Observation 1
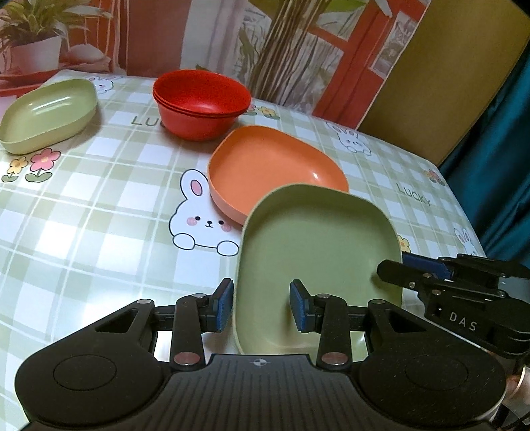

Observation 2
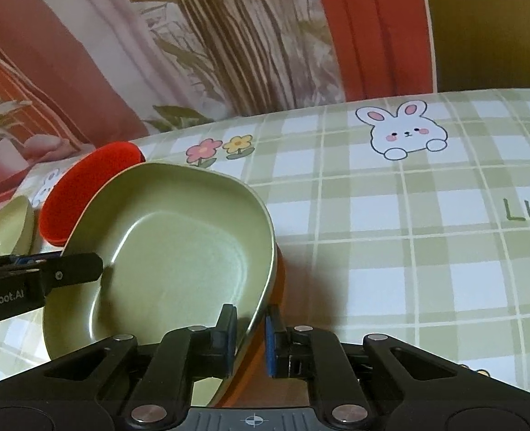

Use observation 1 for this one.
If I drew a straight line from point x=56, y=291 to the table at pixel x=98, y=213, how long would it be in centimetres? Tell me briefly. Around 7.7 centimeters.
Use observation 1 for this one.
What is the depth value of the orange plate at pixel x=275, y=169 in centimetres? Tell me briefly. Estimated at 27.7 centimeters.
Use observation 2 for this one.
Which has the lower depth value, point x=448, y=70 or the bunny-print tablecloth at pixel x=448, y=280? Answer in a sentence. It's the bunny-print tablecloth at pixel x=448, y=280.
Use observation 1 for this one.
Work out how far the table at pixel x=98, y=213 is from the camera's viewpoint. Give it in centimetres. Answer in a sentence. That's 18.2 centimeters.
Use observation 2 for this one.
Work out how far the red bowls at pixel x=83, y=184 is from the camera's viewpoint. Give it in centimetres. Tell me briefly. Approximately 31.4 centimeters.
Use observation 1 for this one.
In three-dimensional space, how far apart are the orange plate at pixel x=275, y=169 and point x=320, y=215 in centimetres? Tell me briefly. Close to 9.4 centimeters.
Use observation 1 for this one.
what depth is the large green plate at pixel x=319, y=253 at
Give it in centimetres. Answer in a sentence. I'd say 19.7 centimeters.
